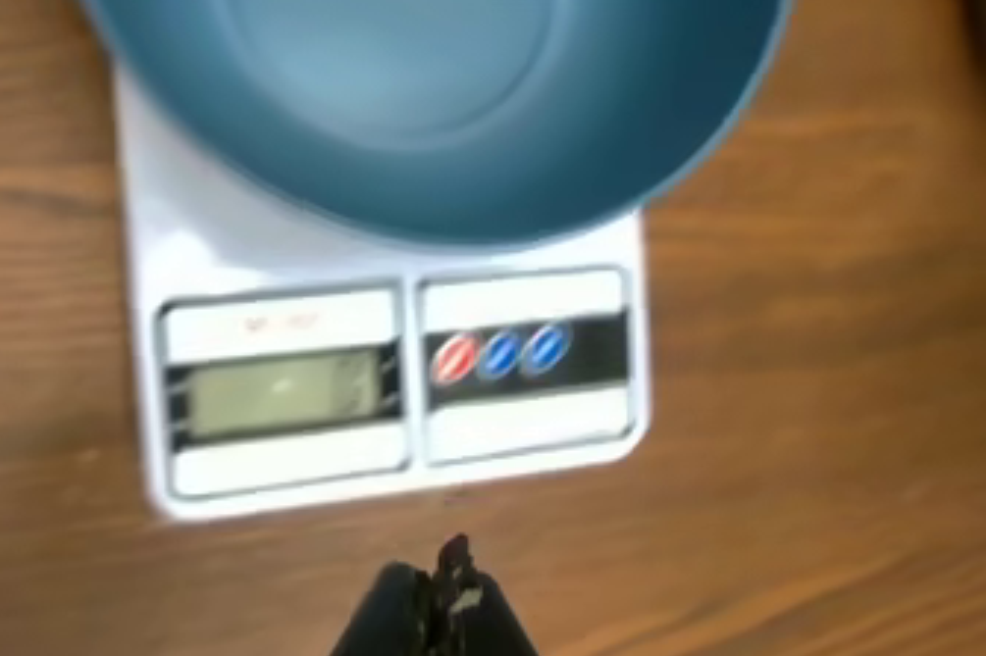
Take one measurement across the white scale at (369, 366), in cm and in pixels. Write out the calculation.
True span: about 15.2 cm
Opposite edges: (133, 300), (643, 265)
Span in the image = sqrt((643 - 133)^2 + (300 - 265)^2) = 511 px
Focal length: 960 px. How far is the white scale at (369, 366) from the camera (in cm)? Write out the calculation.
Depth = focal length * true span / span in the image = 960 * 15.2 / 511 = 28.6 cm
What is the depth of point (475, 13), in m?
0.270
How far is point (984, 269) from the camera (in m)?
0.362
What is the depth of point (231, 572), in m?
0.279
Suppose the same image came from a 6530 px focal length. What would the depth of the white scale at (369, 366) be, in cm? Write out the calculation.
Depth = focal length * true span / span in the image = 6530 * 15.2 / 511 = 194.2 cm
